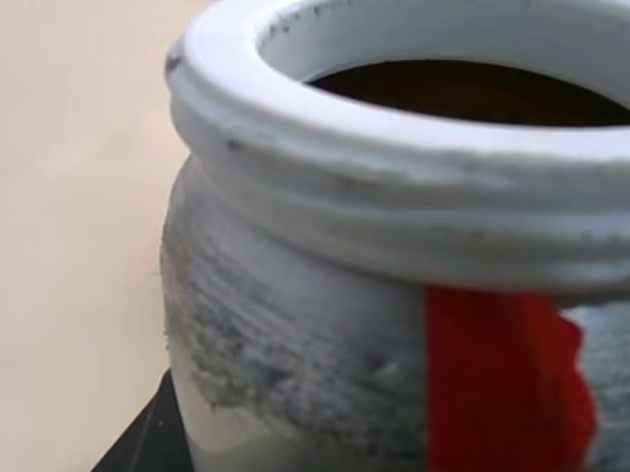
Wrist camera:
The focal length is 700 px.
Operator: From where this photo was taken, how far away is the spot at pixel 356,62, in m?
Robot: 0.066 m
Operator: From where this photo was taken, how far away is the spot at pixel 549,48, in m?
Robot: 0.065 m
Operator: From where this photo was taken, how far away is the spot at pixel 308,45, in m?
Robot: 0.062 m
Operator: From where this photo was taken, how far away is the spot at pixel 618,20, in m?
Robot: 0.061 m
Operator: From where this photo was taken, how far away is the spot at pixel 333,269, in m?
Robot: 0.054 m
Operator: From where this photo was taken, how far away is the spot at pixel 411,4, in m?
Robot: 0.065 m
